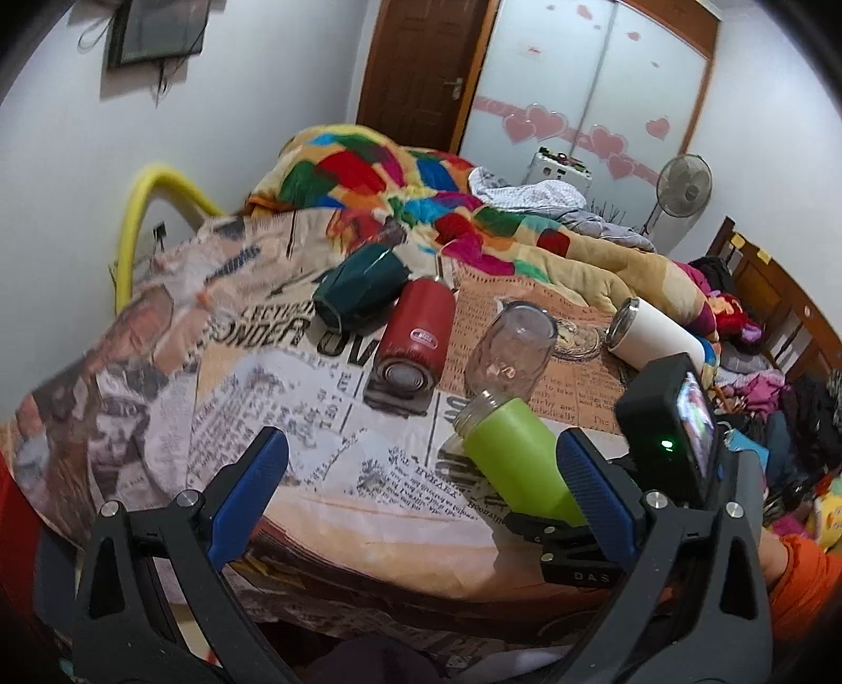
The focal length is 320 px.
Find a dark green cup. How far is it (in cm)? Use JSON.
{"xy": [355, 293], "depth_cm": 30.1}
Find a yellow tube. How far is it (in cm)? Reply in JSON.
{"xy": [168, 179], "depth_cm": 81.2}
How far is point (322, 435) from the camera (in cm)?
24.8
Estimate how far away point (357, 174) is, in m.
0.674
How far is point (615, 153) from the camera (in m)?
1.598
